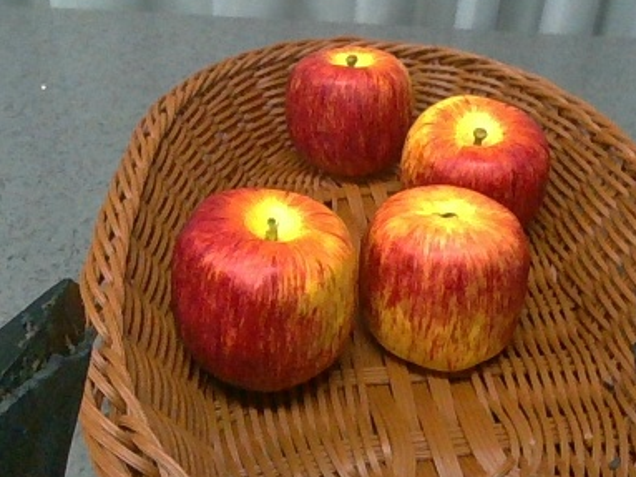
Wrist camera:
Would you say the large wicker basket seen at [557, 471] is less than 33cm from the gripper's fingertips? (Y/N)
Y
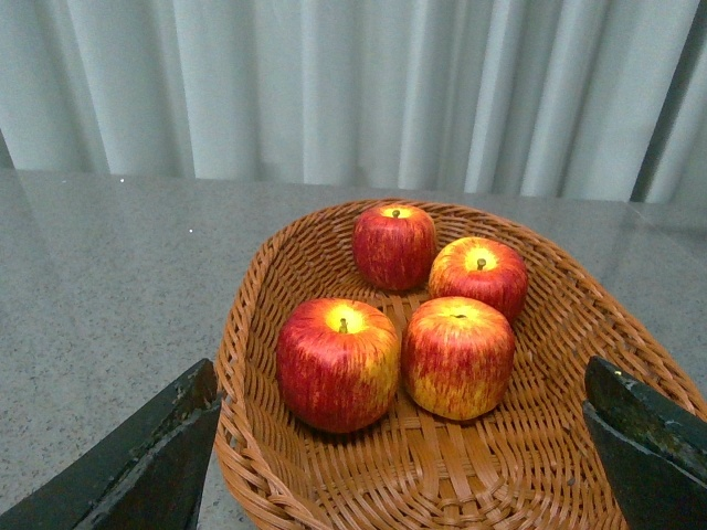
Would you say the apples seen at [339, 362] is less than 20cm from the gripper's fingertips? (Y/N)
Y
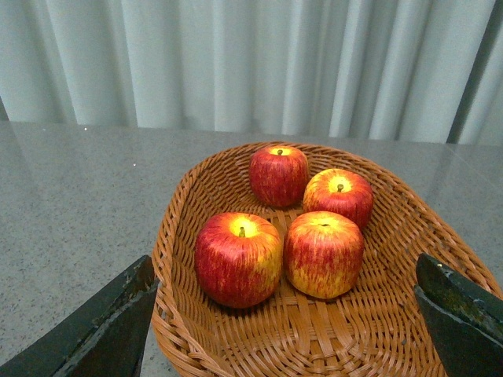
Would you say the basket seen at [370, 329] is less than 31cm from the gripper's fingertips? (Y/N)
Y
